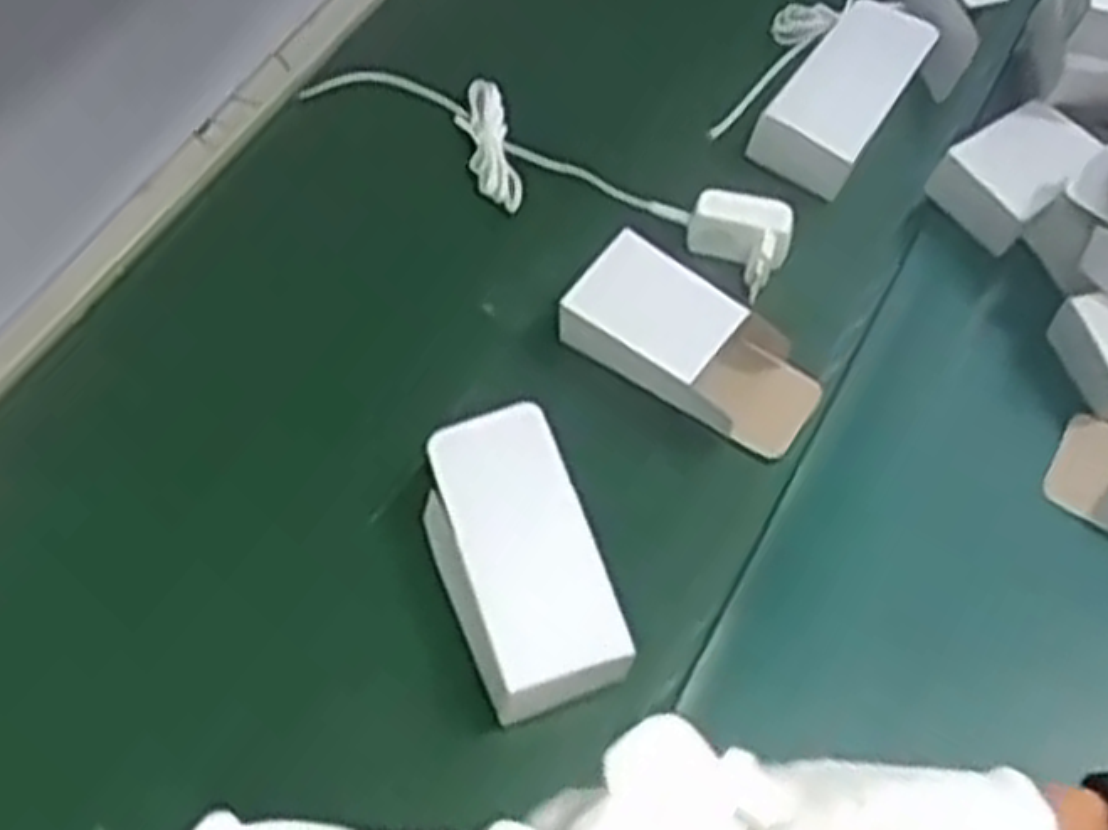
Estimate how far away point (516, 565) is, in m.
0.645
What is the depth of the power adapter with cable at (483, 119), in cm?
82.3
